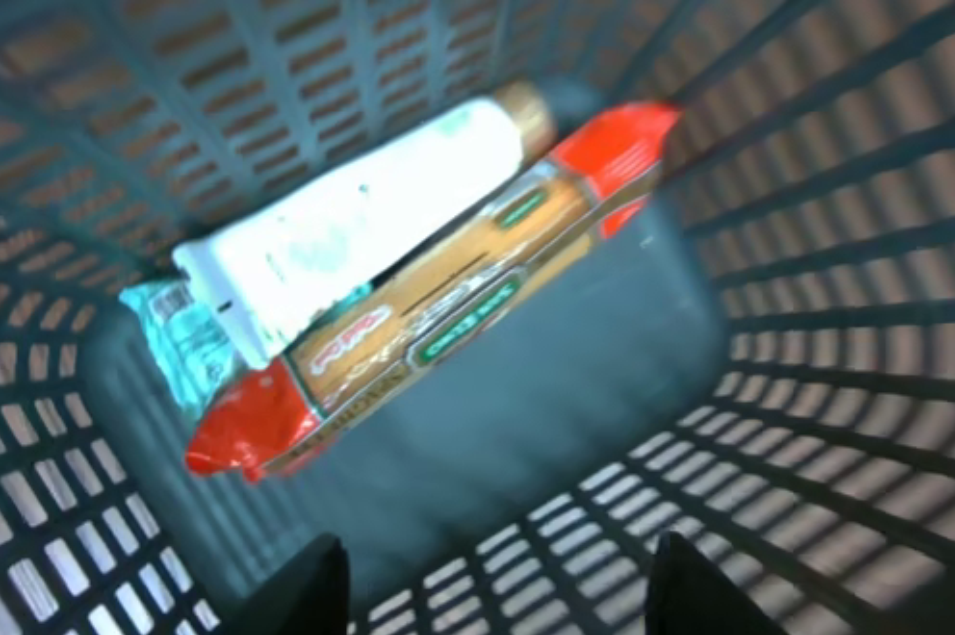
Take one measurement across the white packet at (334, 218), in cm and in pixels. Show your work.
Actual size ~ 18.5 cm
Edges: (214, 311), (492, 98)
Size in pixels = sqrt((492 - 214)**2 + (311 - 98)**2) = 350 px
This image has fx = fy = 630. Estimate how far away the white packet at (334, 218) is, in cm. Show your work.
Distance from the camera = focal length * actual size / size in pixels = 630 * 18.5 / 350 = 33.3 cm
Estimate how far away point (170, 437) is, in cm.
35.6
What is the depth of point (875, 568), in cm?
20.6
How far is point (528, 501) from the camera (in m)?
0.386
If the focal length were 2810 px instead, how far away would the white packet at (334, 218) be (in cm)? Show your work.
Distance from the camera = focal length * actual size / size in pixels = 2810 * 18.5 / 350 = 148.5 cm
